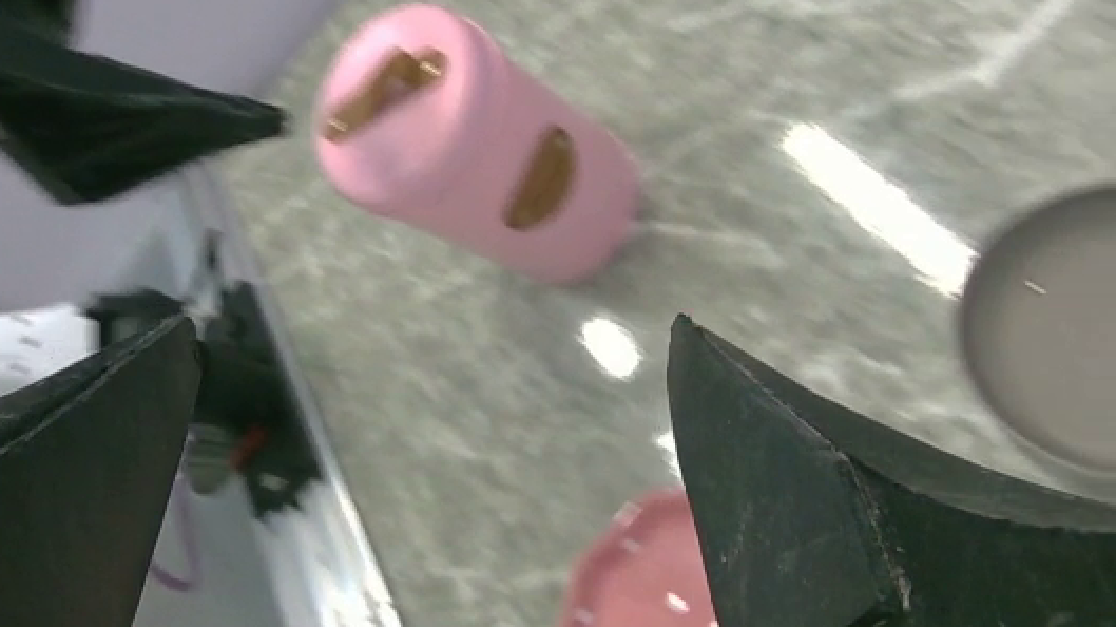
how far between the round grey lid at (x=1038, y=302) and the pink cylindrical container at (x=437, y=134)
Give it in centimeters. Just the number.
26.8
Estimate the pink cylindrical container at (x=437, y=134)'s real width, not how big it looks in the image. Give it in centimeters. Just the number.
9.5
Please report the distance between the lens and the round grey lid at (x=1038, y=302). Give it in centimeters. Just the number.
34.8
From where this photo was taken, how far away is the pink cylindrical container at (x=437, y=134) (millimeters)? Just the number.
380
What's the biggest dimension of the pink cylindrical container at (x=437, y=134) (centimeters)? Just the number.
18.9
